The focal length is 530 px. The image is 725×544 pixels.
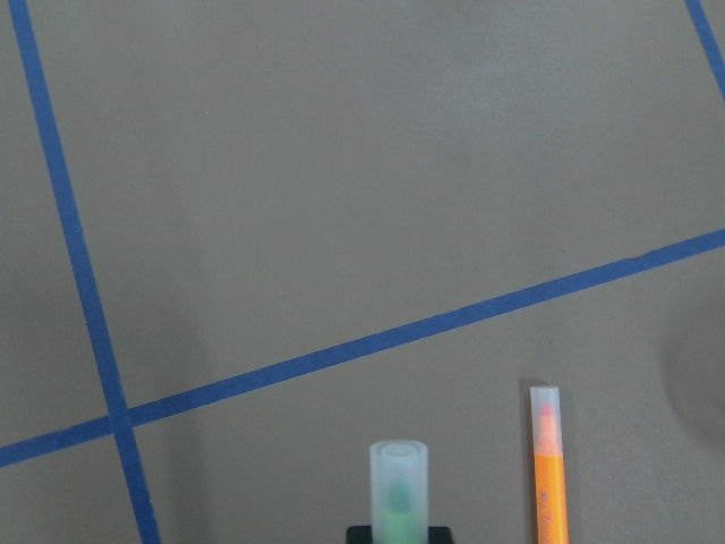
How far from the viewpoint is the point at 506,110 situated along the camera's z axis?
0.317 metres

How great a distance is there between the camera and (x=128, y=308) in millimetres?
290

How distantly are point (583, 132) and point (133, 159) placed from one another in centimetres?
26.6

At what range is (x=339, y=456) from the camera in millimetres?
289

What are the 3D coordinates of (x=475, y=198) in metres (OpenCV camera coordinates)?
(0.066, -0.044, 0.310)

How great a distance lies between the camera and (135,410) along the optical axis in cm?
28.4

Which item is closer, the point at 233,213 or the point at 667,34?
the point at 233,213

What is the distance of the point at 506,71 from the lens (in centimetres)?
32.0

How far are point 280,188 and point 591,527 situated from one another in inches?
10.25

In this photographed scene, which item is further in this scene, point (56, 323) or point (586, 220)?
point (586, 220)

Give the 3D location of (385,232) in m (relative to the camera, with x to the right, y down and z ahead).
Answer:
(0.013, -0.024, 0.304)

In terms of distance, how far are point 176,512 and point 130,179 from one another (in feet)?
0.605

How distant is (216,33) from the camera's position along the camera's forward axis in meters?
0.310

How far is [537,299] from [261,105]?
0.646ft

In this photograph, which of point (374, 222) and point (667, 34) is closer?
point (374, 222)

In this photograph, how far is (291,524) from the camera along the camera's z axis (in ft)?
0.931

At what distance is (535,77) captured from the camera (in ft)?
1.052

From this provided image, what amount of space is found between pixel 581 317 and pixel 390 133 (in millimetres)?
156

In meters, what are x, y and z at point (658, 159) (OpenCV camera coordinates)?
(0.181, -0.070, 0.320)

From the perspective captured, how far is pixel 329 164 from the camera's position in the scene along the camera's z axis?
0.306 m

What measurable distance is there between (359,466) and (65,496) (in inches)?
6.17
